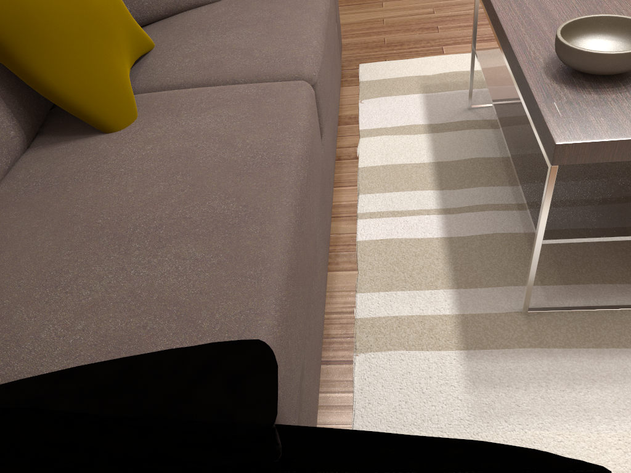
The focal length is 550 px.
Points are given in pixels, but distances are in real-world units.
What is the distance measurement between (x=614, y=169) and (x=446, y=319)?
2.01ft

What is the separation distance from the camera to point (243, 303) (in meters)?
0.92

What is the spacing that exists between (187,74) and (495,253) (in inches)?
42.2

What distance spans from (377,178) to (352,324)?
26.6 inches

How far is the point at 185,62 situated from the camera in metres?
1.66

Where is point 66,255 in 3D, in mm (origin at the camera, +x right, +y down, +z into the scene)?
(-473, 37, 1039)

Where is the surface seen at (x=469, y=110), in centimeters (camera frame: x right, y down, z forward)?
(65, -53, 229)

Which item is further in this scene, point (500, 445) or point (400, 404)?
point (400, 404)

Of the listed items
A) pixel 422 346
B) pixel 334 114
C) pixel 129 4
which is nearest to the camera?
pixel 422 346

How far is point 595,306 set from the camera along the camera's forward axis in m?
1.47

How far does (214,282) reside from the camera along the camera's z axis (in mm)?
957

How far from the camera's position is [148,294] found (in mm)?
948

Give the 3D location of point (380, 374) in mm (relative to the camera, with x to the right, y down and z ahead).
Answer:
(169, 359, 1423)

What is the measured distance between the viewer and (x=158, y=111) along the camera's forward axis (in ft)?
4.71

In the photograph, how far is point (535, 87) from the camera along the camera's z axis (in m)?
1.30

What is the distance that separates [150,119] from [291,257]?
63cm

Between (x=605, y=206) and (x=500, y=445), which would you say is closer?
(x=500, y=445)

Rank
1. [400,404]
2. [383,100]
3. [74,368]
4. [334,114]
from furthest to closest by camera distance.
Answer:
[383,100], [334,114], [400,404], [74,368]

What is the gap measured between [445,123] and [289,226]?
1.38 m

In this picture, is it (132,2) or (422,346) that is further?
(132,2)

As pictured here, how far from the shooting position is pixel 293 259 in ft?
3.39

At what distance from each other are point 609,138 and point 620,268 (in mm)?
604

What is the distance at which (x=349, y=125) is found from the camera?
2333 mm
